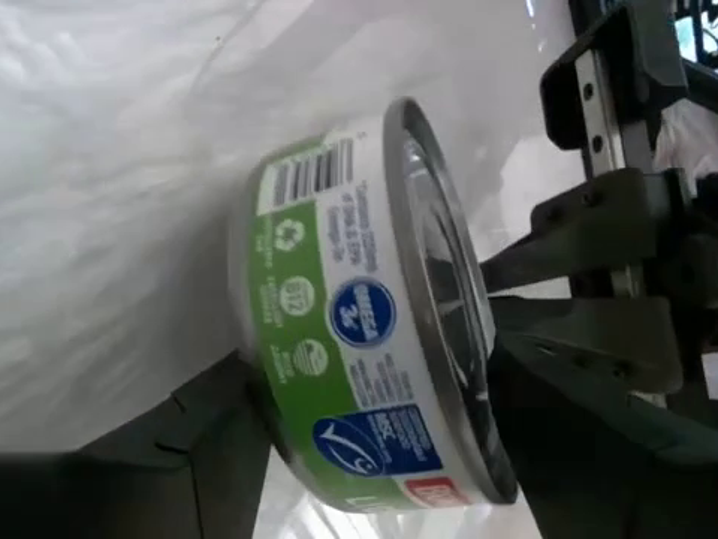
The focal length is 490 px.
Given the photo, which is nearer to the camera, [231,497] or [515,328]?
[231,497]

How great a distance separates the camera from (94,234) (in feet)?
0.314

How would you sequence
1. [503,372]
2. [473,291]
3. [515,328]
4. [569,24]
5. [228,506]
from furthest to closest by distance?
[569,24] > [515,328] > [473,291] > [503,372] > [228,506]

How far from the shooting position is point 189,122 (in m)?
0.115

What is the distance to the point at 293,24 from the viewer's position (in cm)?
14.6

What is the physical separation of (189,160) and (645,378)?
0.459ft

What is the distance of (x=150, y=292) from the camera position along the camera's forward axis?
102 millimetres

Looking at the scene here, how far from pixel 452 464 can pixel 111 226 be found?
0.081 metres

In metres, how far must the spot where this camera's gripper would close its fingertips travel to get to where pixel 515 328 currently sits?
0.065

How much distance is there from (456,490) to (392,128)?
6.6 cm

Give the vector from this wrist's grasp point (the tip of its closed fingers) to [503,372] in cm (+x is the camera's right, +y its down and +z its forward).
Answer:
(2.3, 0.0, -1.5)

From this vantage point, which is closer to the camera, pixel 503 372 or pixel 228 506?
pixel 228 506

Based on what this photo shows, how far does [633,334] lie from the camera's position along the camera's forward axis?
0.145m

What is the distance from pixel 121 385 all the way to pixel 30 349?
0.060 ft

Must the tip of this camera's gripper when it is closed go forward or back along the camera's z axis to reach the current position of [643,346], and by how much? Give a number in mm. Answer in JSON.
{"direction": "forward", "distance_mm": 33}

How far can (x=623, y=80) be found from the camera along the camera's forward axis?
0.165m

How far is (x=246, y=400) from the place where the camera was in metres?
0.077

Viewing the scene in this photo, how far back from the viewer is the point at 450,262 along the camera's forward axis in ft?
0.410

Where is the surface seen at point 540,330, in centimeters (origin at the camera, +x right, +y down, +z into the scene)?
(5.7, 1.9, 15.5)

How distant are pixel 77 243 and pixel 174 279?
2.1 cm

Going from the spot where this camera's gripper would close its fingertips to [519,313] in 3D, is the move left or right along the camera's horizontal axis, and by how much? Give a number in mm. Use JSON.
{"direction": "right", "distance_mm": 47}

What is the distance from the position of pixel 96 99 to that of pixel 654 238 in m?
0.151

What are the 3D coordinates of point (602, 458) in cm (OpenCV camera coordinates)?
(3.3, 2.6, 6.7)

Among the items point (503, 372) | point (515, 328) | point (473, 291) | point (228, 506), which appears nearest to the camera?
point (228, 506)

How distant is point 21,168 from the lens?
8.7 centimetres

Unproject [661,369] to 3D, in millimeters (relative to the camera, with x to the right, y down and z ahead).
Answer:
(86, 28, 141)
